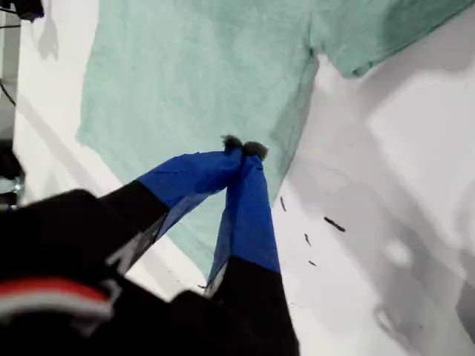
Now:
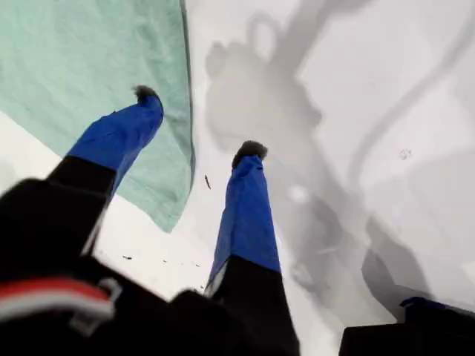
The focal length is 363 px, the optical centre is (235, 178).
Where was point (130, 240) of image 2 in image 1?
[199, 275]
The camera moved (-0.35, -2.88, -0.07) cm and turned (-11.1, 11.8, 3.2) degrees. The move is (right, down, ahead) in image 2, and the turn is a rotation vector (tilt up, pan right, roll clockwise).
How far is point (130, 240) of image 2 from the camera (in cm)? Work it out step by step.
Same point in image 1: (199, 275)
Lens distortion: small
Without the rotation = (199, 275) rotated by (11.1, -11.8, -3.2) degrees = (127, 209)
Parallax in y = 209 - 240 = -31 px
Pixels from centre = 209 - 178 = 31 px
Depth = (focal length · move down - pixels from centre · move ahead) / parallax = (363 · (-2.88) - 31 · (-0.07)) / (-31) = (-1045.44 - (-2.17)) / (-31) = -1043.27 / (-31) = 33.7 cm
